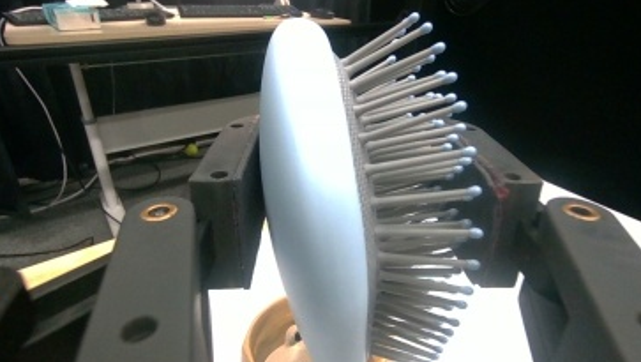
Q1. How far from the camera would you say pixel (4,150) is, in centimetres?
A1. 122.9 cm

Q2. Depth to the pale blue hairbrush at pixel (336,218), please. (in centimetres)
A2. 7.4 cm

Q3. What depth does the camera see pixel (147,156) at, in centimetres?
A3. 197.7 cm

Q4. Checking: how far is pixel (421,209) from my camera right now, in centimetres?
A4. 9.0 cm

Q5. quick q: pixel (299,246) under 5 cm from the cam? Yes or no?
A5. no

Q6. Find the real distance, not the image one, between the pale blue hairbrush at pixel (336,218) and pixel (147,156). (in centimetres)
A6. 210.4 cm

Q7. whether pixel (523,193) is farther from the viewer than pixel (611,191)
Yes or no?
A7. no

Q8. In this photo, does pixel (43,90) lie less than 300 cm from the point the shot was taken from? Yes or no?
A8. yes

